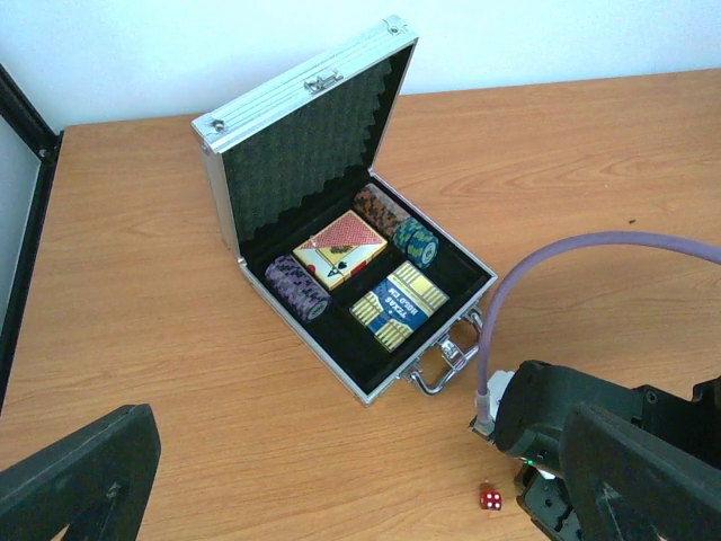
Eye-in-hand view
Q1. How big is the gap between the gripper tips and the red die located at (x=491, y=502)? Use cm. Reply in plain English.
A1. Straight-line range from the fingertips to the red die located at (x=491, y=502): 37.0 cm.

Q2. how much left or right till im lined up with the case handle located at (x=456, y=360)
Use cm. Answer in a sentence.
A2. Lining my fingers up with the case handle located at (x=456, y=360) takes a sideways move of 10.3 cm to the right.

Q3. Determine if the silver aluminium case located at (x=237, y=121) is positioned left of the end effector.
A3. yes

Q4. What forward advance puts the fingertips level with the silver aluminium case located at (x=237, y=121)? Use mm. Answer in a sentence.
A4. Along the gripper's pointing direction, the silver aluminium case located at (x=237, y=121) lies ahead of the fingertips by 257 mm.

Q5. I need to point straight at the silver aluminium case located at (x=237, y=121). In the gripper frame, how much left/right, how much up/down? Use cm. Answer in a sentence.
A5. In the gripper's frame, pointing the fingers straight at the silver aluminium case located at (x=237, y=121) calls for a shift of 8.7 cm to the left and 3.8 cm up.

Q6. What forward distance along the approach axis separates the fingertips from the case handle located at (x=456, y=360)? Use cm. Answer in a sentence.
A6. The approach depth from the fingertips to the case handle located at (x=456, y=360) is about 31.2 cm.

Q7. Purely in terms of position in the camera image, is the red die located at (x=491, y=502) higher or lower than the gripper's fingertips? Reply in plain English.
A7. The red die located at (x=491, y=502) is lower in the camera image.

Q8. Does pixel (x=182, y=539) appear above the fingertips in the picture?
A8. No.

